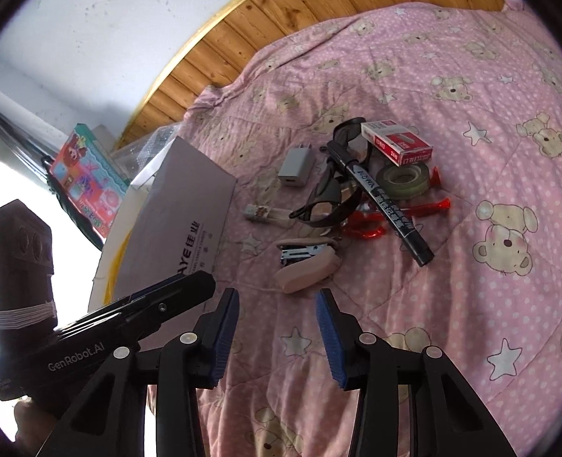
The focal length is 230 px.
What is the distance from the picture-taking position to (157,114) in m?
0.732

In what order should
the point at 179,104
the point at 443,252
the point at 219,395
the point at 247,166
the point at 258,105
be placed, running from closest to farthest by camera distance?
the point at 443,252, the point at 219,395, the point at 247,166, the point at 258,105, the point at 179,104

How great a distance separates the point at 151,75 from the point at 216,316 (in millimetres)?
830

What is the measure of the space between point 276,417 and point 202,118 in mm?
726

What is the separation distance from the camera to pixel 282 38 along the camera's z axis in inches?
16.55

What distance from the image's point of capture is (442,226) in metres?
0.144

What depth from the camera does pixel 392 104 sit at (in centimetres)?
22.5

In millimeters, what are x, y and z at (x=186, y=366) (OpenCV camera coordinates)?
(-31, 46, 63)

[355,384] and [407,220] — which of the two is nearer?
[355,384]

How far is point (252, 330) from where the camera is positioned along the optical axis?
21.1cm

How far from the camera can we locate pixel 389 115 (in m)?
0.220

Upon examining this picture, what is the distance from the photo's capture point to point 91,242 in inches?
28.01

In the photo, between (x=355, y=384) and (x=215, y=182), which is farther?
(x=215, y=182)

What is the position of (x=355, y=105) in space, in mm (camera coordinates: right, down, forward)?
(98, -162, 263)

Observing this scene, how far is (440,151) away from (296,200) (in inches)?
6.43

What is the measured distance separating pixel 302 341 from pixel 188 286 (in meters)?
0.108

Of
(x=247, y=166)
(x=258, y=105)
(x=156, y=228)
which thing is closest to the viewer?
(x=156, y=228)

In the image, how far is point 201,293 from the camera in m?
0.132

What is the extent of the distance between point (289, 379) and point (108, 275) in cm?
38.5

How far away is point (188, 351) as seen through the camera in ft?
0.224

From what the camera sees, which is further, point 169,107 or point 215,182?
point 169,107

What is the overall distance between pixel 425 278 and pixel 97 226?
46.77 inches

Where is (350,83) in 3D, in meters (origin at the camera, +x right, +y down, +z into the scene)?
(0.108, -0.223, 0.293)
